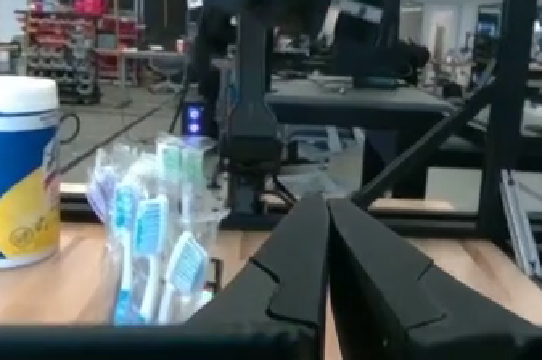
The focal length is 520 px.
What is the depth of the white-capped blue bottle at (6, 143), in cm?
59.4
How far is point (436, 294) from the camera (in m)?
0.07
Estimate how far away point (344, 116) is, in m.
1.11
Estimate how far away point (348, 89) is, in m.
1.25
